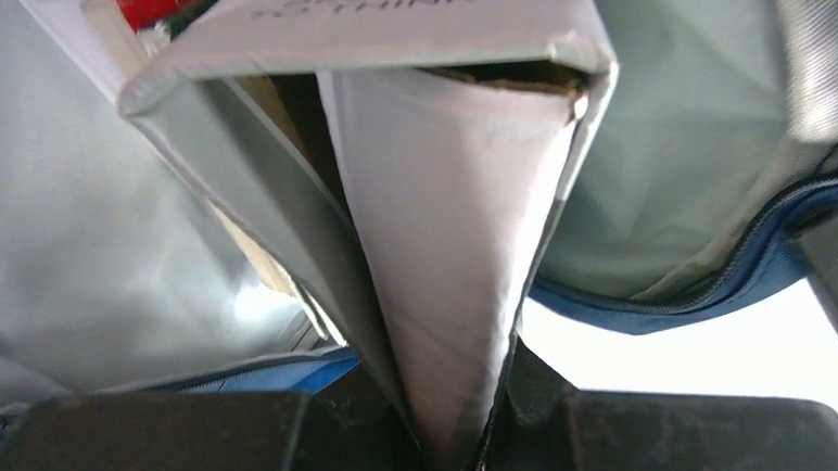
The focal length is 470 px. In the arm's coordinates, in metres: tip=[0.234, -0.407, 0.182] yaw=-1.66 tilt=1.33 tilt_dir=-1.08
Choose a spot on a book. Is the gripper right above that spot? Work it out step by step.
Book: pixel (456, 217)
Spot straight below the gripper: (80, 272)
Offset right in the image ≈ -0.075 m (measured in the arm's xy plane; from this camera angle, the point appears right of the landing spot)
Offset up in the image ≈ 0.051 m
Image right, in the arm's axes = (cos(yaw), sin(yaw)) = (cos(-1.66), sin(-1.66)) = (-0.089, -0.996)
Image up, in the arm's axes = (-sin(yaw), cos(yaw)) = (0.996, -0.089)
Move = offset right * image right + offset up * image up = -0.075 * (-0.089, -0.996) + 0.051 * (0.996, -0.089) = (0.057, 0.070) m
New position = tip + move = (0.234, -0.407) + (0.057, 0.070) = (0.291, -0.337) m
Length of the move = sqrt(0.057^2 + 0.070^2) = 0.090 m
Lined up (within 0.02 m)? 0.090 >= 0.02, so no
